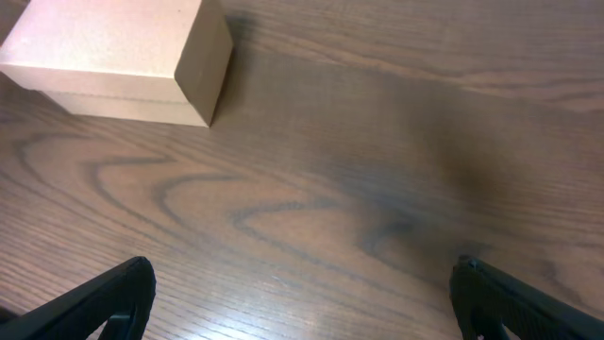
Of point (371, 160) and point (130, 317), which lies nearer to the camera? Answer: point (130, 317)
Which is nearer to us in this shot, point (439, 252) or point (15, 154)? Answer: point (439, 252)
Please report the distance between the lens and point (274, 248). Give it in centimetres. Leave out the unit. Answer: 31.7
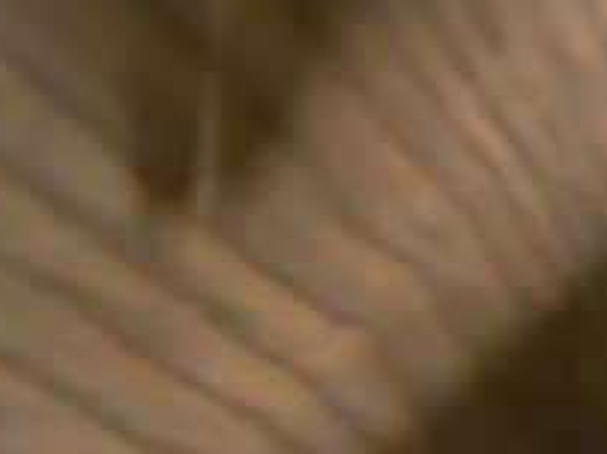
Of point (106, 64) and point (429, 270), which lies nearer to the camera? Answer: point (106, 64)
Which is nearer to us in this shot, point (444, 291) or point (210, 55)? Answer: point (210, 55)
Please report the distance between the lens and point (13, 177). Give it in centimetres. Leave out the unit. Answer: 9.7
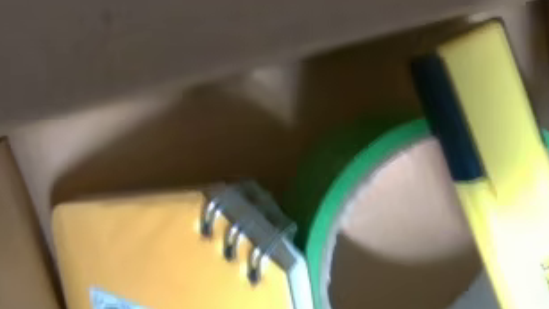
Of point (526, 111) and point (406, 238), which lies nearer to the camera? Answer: point (526, 111)
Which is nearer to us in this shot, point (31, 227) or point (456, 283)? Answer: point (31, 227)
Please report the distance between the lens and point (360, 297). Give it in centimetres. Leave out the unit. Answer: 20.4
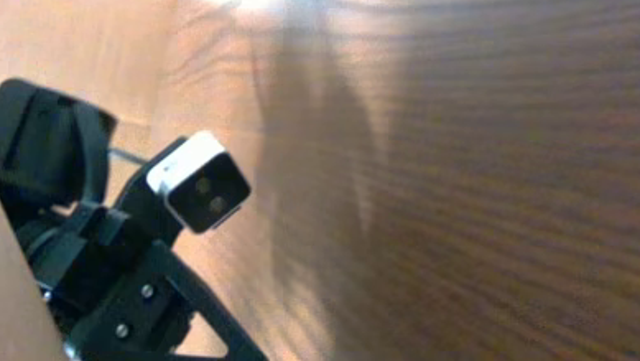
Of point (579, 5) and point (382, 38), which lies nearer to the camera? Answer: point (579, 5)
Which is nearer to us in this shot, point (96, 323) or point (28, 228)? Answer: point (96, 323)
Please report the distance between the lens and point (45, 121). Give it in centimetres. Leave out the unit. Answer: 28.7
